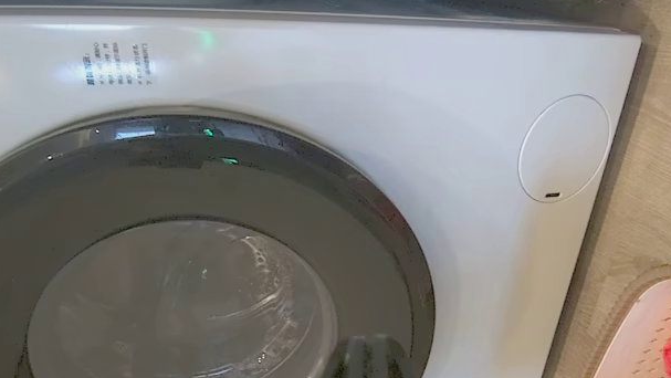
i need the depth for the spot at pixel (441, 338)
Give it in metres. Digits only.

0.619

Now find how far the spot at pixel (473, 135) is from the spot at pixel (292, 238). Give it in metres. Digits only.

0.199

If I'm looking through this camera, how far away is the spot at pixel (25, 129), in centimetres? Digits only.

43.4

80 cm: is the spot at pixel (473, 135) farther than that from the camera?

No

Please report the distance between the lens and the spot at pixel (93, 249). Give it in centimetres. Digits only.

48.0

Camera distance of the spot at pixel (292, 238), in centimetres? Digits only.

50.1

